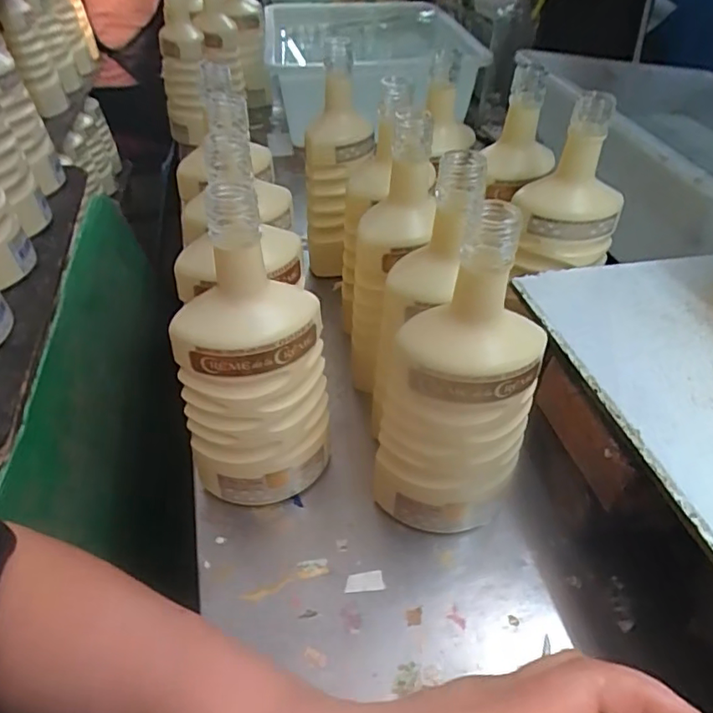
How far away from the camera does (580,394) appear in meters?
0.411

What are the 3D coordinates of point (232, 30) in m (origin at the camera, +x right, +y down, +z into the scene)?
(-0.155, -0.407, 0.695)

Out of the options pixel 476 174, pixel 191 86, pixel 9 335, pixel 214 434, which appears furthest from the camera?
pixel 191 86

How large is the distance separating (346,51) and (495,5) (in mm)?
427

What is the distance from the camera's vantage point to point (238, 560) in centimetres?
42.6

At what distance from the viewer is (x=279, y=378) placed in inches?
14.82

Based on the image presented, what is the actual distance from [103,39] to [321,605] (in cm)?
107.5

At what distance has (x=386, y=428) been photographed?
0.406 m

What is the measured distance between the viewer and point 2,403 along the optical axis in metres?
0.511

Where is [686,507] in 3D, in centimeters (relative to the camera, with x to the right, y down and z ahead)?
(19.0, 8.7, 32.1)

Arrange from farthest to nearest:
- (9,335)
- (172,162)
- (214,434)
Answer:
(172,162)
(9,335)
(214,434)

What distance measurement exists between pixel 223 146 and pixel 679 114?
2.486 feet

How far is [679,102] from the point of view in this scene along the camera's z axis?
2.678 feet

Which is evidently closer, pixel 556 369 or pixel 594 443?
pixel 594 443

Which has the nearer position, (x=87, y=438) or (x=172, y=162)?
(x=87, y=438)

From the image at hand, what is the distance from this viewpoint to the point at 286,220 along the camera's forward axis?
49.5 cm

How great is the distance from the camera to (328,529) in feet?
1.465

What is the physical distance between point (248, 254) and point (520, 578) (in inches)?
12.04

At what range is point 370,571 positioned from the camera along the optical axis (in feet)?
1.376

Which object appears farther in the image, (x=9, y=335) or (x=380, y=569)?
(x=9, y=335)

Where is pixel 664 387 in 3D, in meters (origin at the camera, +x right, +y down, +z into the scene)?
(0.216, 0.022, 0.390)

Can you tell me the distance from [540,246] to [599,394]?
0.170m

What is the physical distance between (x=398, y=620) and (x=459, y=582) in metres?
0.055
